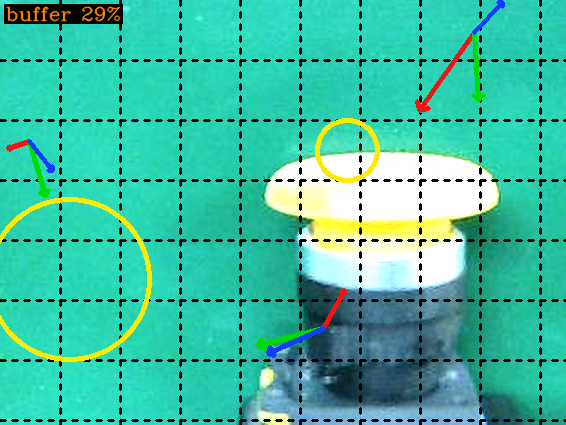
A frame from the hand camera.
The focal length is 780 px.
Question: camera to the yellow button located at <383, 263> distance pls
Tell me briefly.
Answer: Depth: 0.130 m.

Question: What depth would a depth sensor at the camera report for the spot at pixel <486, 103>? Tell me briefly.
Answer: That's 0.143 m.

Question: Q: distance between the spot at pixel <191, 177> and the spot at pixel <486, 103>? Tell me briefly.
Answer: About 0.057 m, straight-line.

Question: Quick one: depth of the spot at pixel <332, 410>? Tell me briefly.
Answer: 0.133 m.

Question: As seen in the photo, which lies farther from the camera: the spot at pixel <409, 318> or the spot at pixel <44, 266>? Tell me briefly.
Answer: Farther: the spot at pixel <44, 266>

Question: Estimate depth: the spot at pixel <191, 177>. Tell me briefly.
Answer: 0.148 m or so.

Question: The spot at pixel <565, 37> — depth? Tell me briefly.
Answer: Around 0.139 m.

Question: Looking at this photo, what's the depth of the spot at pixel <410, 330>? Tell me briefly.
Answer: Roughly 0.133 m.

